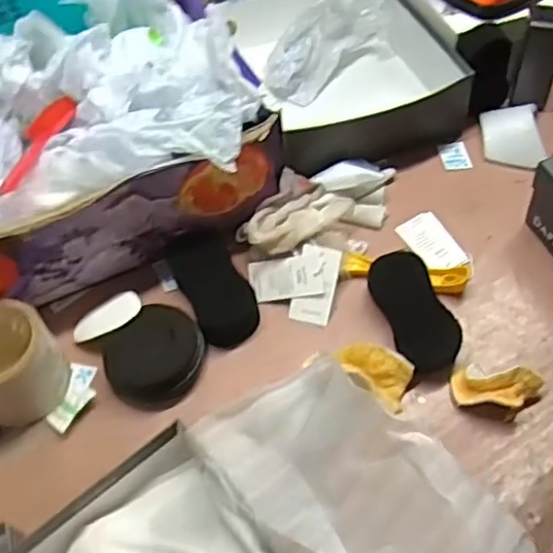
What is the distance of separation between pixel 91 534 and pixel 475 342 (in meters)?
0.380

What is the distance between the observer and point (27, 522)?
1.916 ft

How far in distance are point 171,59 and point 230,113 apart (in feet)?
0.466

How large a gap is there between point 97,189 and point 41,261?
0.096 m

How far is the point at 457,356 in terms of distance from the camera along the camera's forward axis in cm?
63.5

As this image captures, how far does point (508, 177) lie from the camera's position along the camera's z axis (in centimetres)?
75.0

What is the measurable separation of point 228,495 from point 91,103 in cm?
42.0

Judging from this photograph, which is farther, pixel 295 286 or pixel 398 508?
pixel 295 286

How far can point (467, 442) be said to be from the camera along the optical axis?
58.2cm

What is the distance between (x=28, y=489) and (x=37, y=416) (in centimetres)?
6.5

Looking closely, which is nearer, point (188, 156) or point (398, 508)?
point (398, 508)

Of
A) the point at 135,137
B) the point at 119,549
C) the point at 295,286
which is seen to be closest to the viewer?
the point at 119,549

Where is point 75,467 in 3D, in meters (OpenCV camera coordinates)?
(-0.176, 0.167, 0.604)

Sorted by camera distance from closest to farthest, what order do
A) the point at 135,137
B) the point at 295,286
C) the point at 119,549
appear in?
1. the point at 119,549
2. the point at 135,137
3. the point at 295,286

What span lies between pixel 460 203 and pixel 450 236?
58 millimetres

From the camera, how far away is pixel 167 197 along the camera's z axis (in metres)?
0.639

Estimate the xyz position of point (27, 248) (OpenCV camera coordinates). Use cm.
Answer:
(-23.2, -2.8, 62.4)

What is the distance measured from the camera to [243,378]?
2.112ft

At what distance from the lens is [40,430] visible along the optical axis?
0.625 meters

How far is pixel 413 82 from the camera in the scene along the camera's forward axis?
0.856m

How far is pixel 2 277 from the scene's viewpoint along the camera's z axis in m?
0.628

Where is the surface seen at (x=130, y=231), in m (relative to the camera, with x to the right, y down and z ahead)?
(-0.146, -0.047, 0.661)
